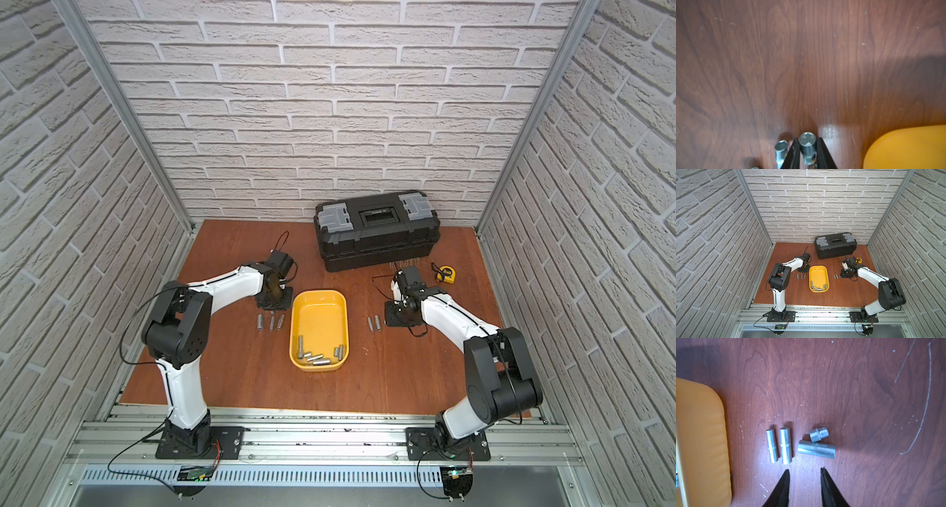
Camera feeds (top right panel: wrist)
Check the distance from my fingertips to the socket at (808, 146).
My estimate: 1.1 centimetres.
